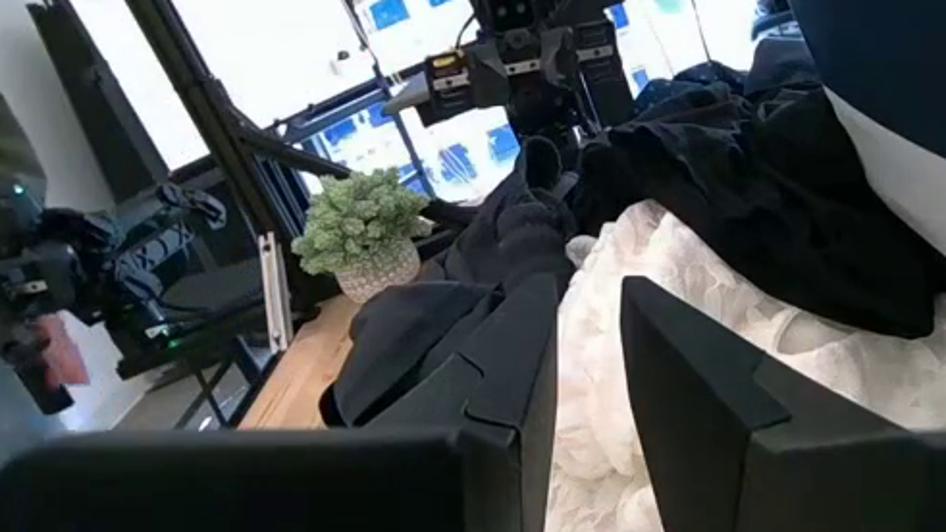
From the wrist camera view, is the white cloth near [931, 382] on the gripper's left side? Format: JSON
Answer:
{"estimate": false}
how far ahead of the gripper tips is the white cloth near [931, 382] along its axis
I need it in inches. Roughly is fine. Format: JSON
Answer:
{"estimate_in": 4}
